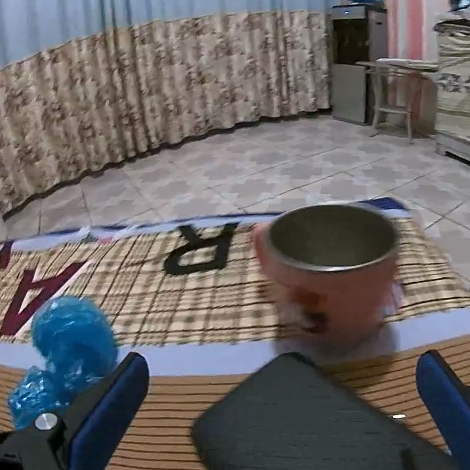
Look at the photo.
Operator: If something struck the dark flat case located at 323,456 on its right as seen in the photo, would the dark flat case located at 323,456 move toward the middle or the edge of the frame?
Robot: the middle
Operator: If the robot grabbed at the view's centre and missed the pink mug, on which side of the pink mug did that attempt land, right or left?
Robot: left
